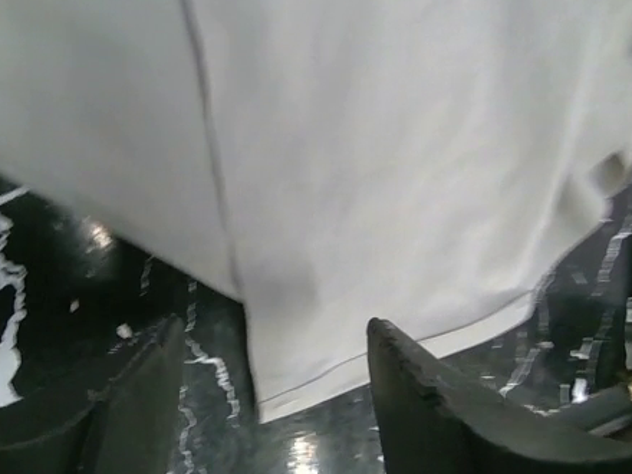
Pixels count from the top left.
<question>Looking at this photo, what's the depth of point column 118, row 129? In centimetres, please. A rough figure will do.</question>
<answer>13 cm</answer>
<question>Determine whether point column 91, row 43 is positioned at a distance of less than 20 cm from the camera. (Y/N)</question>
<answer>Y</answer>
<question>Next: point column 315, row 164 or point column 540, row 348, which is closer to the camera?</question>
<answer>point column 315, row 164</answer>
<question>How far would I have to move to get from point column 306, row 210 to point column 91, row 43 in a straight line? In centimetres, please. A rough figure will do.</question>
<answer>7 cm</answer>
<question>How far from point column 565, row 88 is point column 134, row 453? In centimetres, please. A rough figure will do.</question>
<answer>20 cm</answer>
